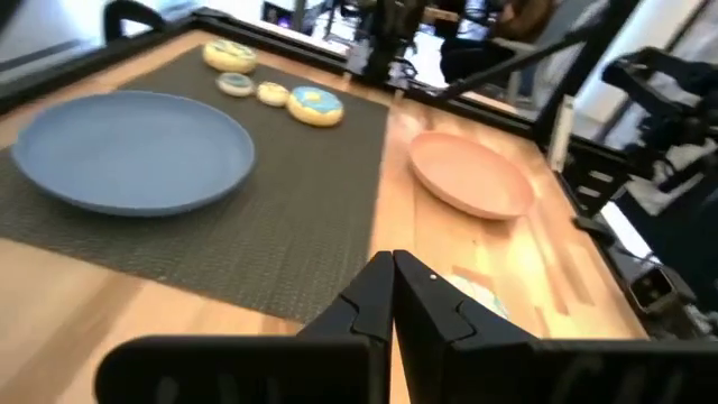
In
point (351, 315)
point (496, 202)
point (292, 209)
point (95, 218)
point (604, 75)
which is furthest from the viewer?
point (604, 75)

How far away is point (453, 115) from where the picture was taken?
72.2 cm

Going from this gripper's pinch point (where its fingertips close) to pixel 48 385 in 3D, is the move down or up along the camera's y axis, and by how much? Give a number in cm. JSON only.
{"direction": "down", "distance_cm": 8.2}

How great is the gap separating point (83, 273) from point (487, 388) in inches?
11.85

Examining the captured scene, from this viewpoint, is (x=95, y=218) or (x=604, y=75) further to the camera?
(x=604, y=75)

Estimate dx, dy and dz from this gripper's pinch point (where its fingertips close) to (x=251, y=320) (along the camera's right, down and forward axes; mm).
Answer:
(-91, 65, 158)

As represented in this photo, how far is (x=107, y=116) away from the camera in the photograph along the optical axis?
37.4cm

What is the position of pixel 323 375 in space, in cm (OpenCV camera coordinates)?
(-0.4, 1.7, 3.6)

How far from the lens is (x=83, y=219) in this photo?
0.288 metres

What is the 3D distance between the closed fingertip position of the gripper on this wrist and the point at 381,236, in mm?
271

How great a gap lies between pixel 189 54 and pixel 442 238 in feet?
1.576

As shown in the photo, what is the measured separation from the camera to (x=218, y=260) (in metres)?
0.297

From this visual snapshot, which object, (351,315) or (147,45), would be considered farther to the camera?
(147,45)

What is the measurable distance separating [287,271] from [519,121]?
0.645m

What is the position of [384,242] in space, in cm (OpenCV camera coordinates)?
(2.3, 3.7, 37.4)

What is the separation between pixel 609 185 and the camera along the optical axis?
0.815 meters

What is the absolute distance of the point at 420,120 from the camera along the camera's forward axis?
64.9 cm

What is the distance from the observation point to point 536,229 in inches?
19.09

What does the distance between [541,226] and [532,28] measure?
1.862m

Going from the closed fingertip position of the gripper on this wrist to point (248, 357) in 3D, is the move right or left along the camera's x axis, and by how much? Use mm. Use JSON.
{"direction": "left", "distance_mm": 21}

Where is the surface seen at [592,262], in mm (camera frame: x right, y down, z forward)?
(299, 71, 467)

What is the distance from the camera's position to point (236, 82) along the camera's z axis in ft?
1.709

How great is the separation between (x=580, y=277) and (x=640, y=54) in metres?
0.736

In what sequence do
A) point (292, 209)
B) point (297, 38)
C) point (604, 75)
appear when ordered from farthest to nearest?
point (604, 75)
point (297, 38)
point (292, 209)

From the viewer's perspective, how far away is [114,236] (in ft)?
0.936

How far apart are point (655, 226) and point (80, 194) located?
9.158 ft

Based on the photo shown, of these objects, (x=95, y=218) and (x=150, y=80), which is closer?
(x=95, y=218)
